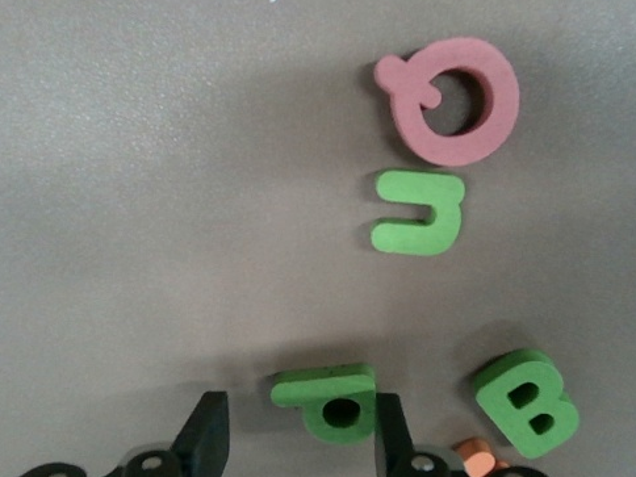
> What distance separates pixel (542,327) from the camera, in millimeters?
It's about 155 millimeters away.
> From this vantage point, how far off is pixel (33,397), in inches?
6.6 inches.
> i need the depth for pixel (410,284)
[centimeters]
15.3 centimeters, roughly.
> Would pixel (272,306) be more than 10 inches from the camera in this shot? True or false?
false
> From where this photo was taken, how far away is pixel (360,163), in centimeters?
Roughly 14.5 centimeters.
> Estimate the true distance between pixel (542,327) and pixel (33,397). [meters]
Around 0.165 meters, point to point.
